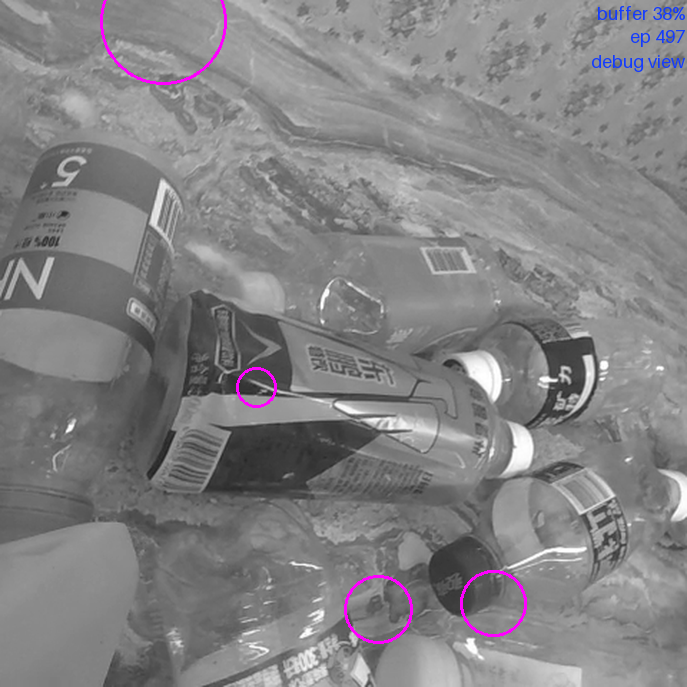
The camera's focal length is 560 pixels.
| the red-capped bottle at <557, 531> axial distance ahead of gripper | 13.0 centimetres. |
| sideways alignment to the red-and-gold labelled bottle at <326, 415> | 3.0 centimetres to the left. |
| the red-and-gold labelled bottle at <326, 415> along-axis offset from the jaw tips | 10.1 centimetres. |
